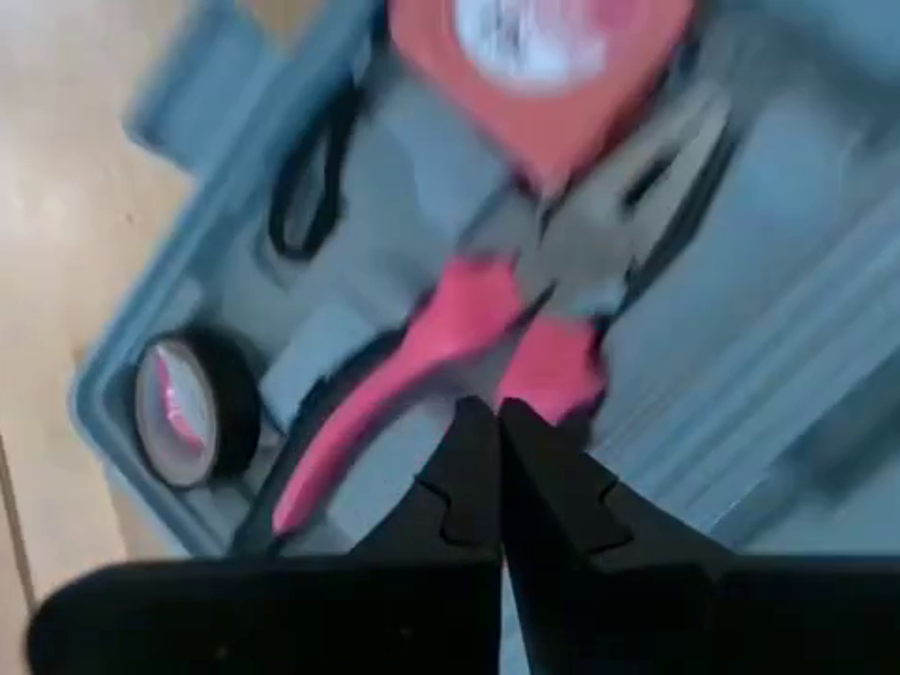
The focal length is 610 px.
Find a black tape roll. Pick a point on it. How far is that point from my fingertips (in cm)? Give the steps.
Where the fingertips would meet: at (500, 438), depth ~ 10.9 cm
Black tape roll: at (216, 385), depth ~ 15.9 cm
Ahead = object depth - fingertip depth = 15.9 - 10.9 = 5.0 cm
Right of the fingertips ~ -7.0 cm
Down from the fingertips ~ -0.5 cm
Total distance = sqrt(ahead**2 + right**2 + down**2) = sqrt(5.0**2 + (-7.0)**2 + (-0.5)**2) = 8.6 cm
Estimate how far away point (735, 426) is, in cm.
12.3
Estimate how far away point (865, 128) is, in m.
0.115
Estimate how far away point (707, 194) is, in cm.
12.4
